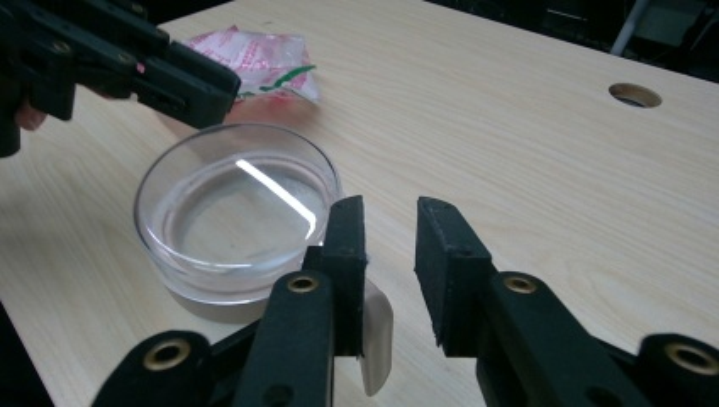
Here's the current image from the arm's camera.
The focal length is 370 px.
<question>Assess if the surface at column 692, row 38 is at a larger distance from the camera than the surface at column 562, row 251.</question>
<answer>Yes.</answer>
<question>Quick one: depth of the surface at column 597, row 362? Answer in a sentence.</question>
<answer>The depth is 5.1 cm.</answer>
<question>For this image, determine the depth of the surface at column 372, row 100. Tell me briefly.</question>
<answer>Somewhere near 37.8 cm.</answer>
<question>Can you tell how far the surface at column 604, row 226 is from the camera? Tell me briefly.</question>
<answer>Approximately 26.4 cm.</answer>
